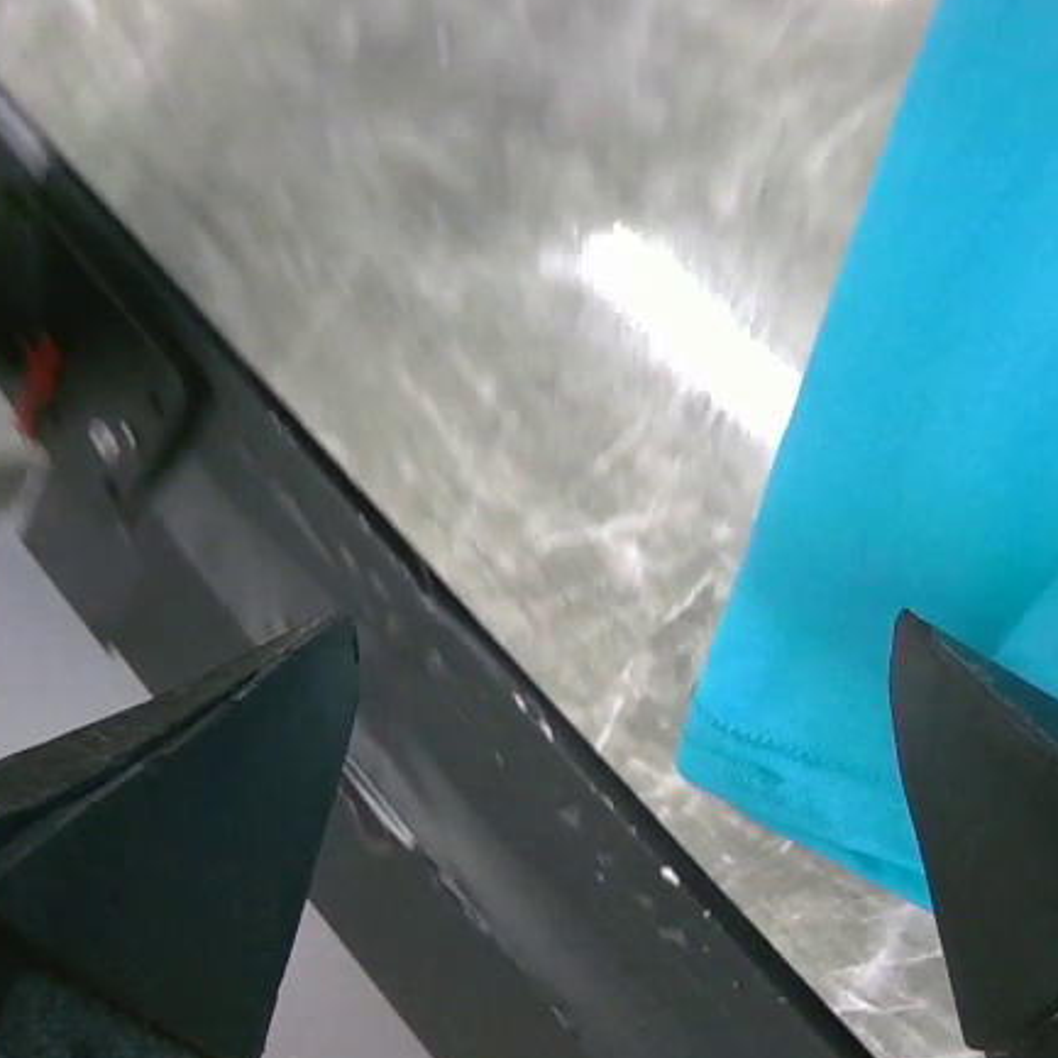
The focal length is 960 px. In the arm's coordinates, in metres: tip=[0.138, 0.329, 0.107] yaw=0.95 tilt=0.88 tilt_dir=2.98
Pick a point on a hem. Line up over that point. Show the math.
Hem: pixel (800, 797)
Going straight down, the gripper lands at: (806, 567)
Offset right in the picture ≈ 0.000 m
Offset up in the picture ≈ -0.055 m
Picture right, in the arm's axes = (cos(yaw), sin(yaw)) = (cos(0.95), sin(0.95)) = (0.582, 0.813)
Picture up, in the arm's axes = (-sin(yaw), cos(yaw)) = (-0.813, 0.582)
Move = offset right × picture right + offset up × picture up = 0.000 × (0.582, 0.813) + (-0.055) × (-0.813, 0.582) = (0.045, -0.032) m
Goal = tip + move = (0.138, 0.329) + (0.045, -0.032) = (0.183, 0.297) m
Length of the move = √(0.045² + (-0.032)²) = 0.055 m
Lined up before moving (within 0.02 m)? 0.055 ≥ 0.02, so no
